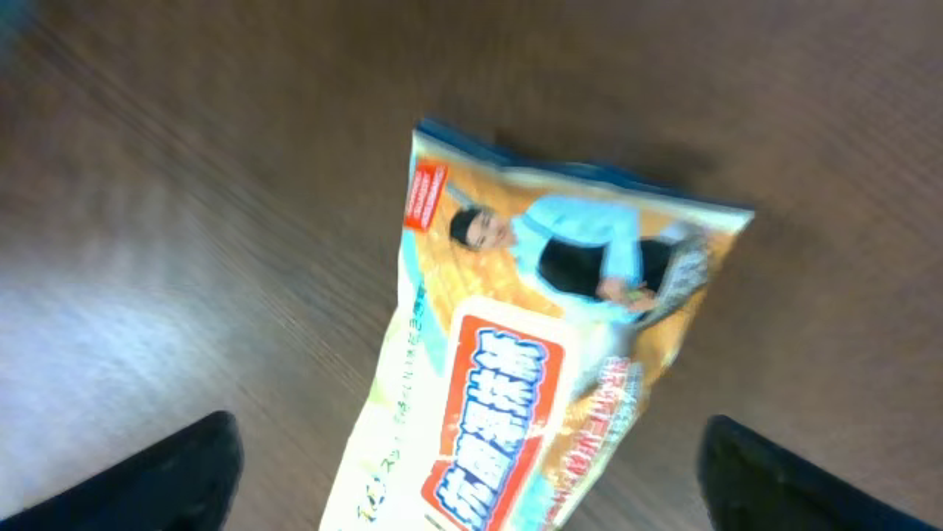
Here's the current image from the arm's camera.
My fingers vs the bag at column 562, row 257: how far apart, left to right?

right 34mm

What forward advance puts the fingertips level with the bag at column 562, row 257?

approximately 90mm

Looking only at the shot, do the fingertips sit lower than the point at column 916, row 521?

no

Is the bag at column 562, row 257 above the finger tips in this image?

yes

